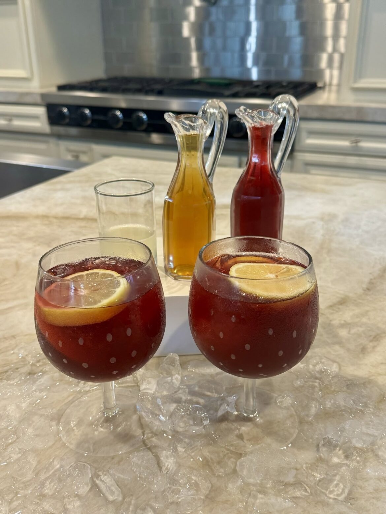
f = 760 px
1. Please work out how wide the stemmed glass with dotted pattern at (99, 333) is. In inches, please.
3.9 in
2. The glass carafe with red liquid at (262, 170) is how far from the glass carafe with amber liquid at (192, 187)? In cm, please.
7.3 cm
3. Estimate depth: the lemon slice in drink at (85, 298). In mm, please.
566 mm
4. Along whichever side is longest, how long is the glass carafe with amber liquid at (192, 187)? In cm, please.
17.6 cm
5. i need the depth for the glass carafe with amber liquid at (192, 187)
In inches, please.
29.1 in
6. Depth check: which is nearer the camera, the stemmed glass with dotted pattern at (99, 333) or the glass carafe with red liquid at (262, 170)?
The stemmed glass with dotted pattern
